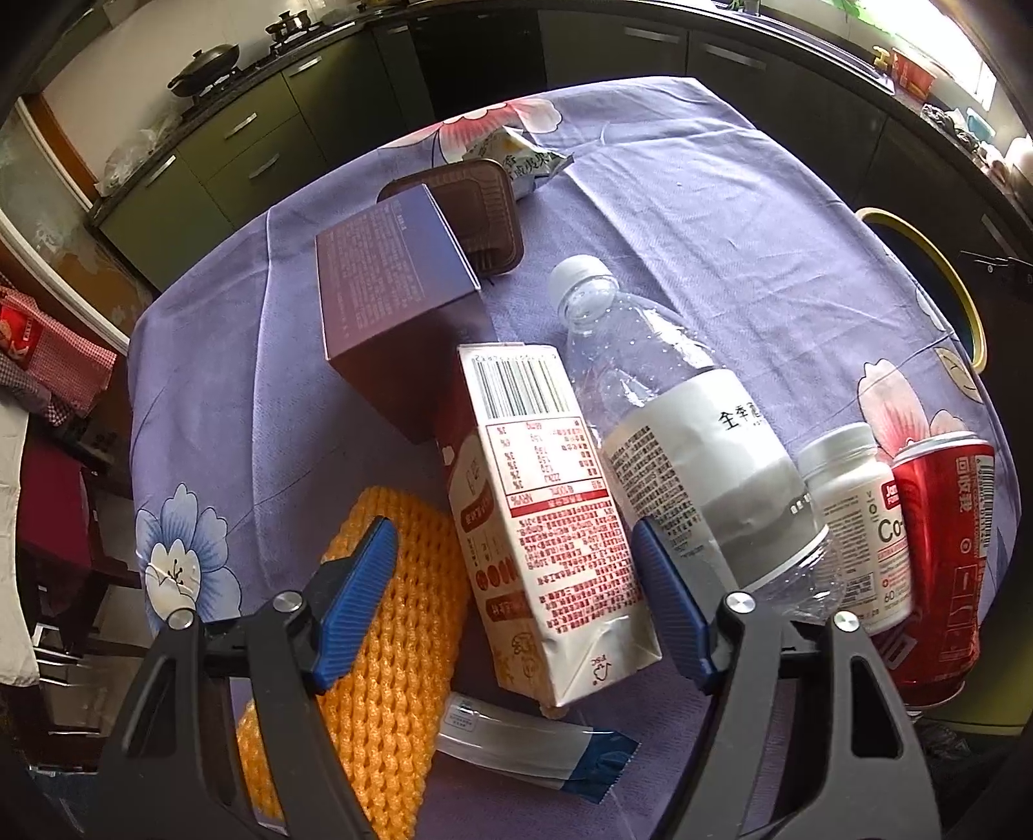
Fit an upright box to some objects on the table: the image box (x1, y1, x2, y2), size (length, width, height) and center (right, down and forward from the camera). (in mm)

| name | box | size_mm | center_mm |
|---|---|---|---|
| red white carton | [437, 344, 660, 708] | [105, 48, 63] | [6, 36, 129] |

